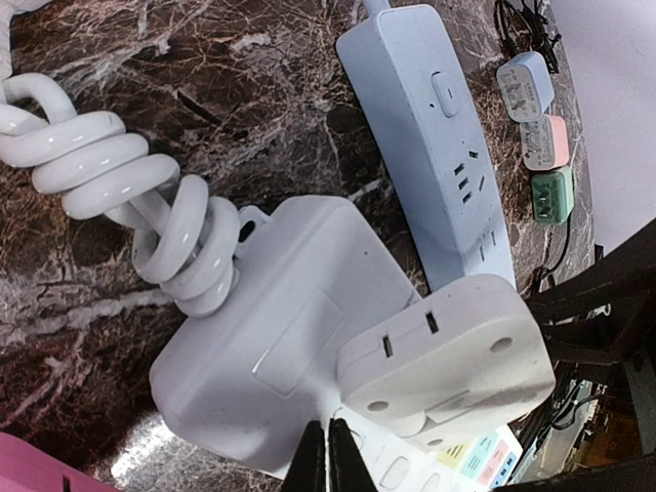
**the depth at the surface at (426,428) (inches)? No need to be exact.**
That's 4 inches.

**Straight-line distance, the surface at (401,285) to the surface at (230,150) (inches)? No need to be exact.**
3 inches or so.

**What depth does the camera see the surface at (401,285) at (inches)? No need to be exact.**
That's 4 inches.

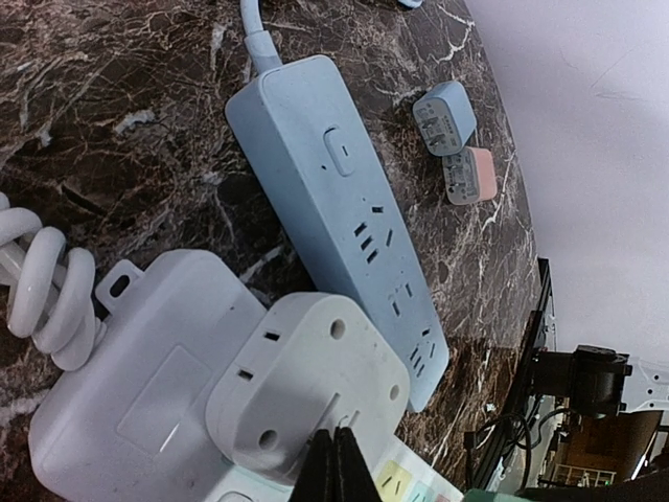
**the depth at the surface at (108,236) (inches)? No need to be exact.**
That's 4 inches.

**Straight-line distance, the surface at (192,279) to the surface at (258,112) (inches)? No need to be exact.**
2 inches or so.

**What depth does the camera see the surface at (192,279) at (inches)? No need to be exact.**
That's 3 inches.

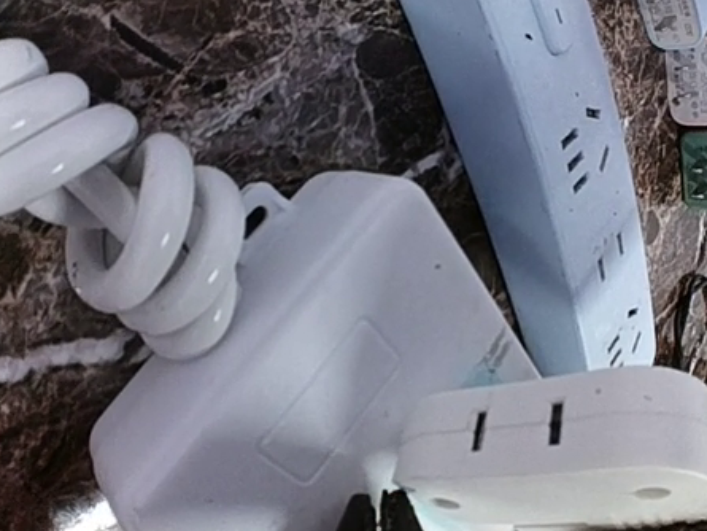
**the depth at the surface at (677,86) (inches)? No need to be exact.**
That's 8 inches.

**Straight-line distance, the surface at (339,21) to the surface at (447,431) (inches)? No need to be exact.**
3 inches or so.

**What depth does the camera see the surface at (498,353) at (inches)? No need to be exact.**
That's 4 inches.

